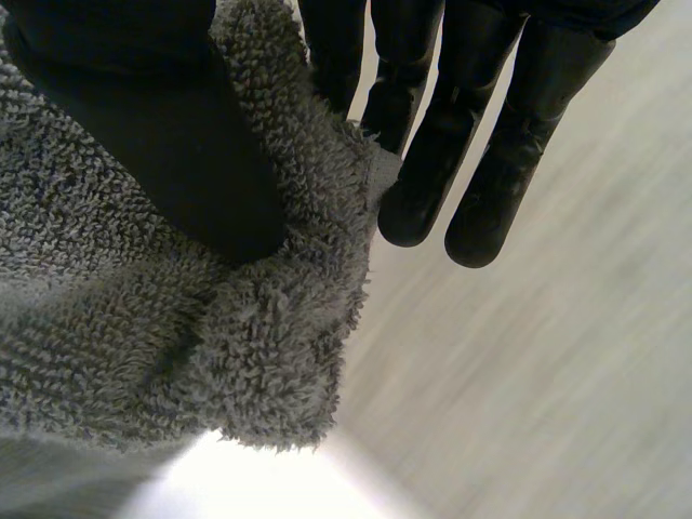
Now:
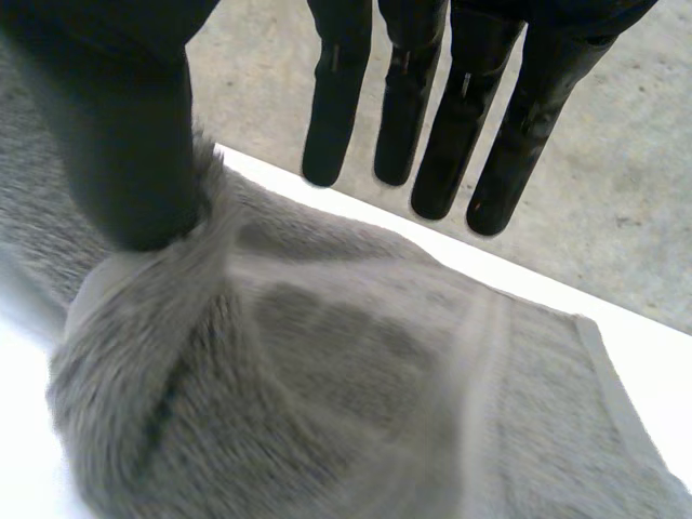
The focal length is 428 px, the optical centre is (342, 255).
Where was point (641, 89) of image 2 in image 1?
out of view
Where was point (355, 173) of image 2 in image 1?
[355, 417]
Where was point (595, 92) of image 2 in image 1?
[660, 433]
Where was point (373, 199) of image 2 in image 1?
[367, 455]
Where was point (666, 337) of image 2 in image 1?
out of view
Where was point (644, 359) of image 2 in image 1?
out of view
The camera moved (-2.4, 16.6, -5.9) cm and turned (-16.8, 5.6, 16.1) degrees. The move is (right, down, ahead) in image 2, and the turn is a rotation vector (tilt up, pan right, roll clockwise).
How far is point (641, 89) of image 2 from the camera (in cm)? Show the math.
Match in image 1: out of view, so can't triangulate
Depth by eye ~ 52.3 cm
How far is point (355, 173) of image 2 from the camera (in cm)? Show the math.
Match in image 1: (355, 417)
Lens distortion: small
With the camera's turn undone = (355, 417) rotated by (16.8, -5.6, -16.1) degrees = (339, 282)
Shift in y = 282 - 173 = 109 px
Pixels from centre = 282 - 255 = 27 px
Depth = (focal length * move down - pixels from centre * move ahead) / shift = (428 * 16.6 - 27 * (-5.9)) / 109 = (7104.8 - (-159.3)) / 109 = 7264.1 / 109 = 66.6 cm
